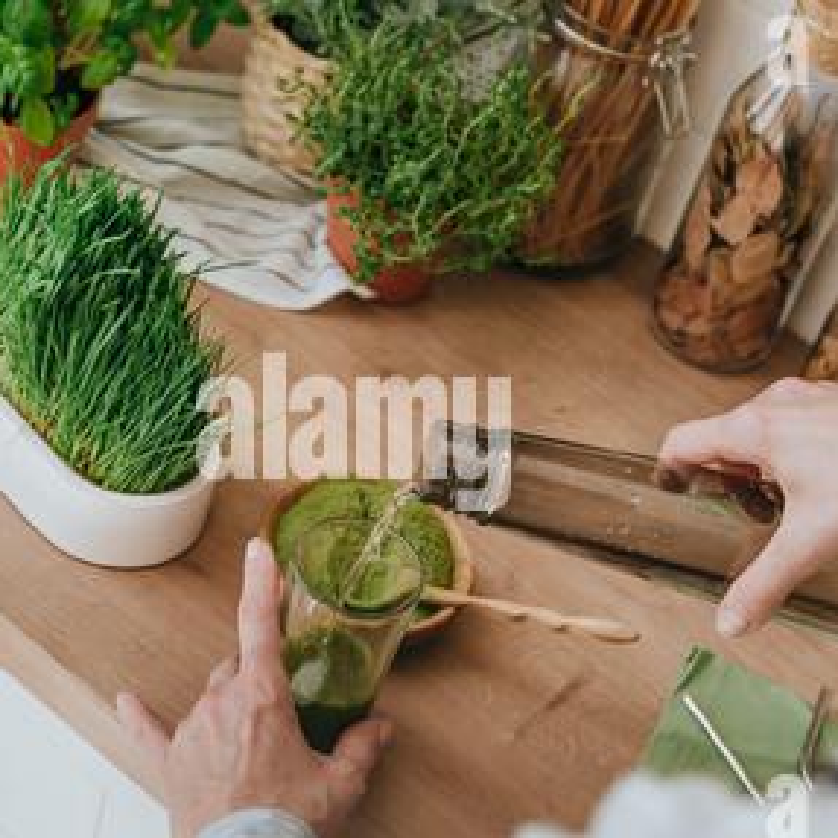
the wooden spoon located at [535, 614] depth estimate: 131 centimeters.
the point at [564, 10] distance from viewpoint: 146 centimeters.
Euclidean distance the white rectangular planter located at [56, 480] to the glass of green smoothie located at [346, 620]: 18 centimeters.
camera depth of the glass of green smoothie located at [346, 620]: 124 centimeters.
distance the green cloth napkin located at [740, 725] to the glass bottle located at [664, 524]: 12 centimeters.
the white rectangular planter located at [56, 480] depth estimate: 130 centimeters.
